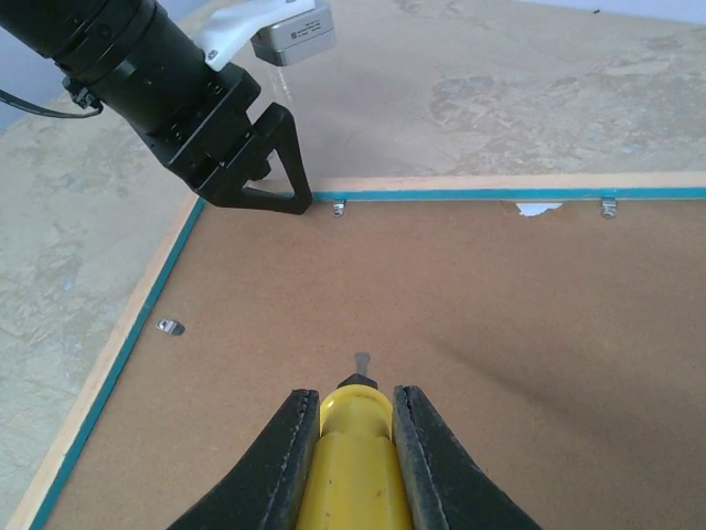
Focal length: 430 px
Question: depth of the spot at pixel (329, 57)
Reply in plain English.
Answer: About 478 millimetres.

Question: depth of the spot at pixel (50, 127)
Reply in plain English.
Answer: About 508 millimetres.

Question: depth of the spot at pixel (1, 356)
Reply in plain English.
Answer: About 308 millimetres.

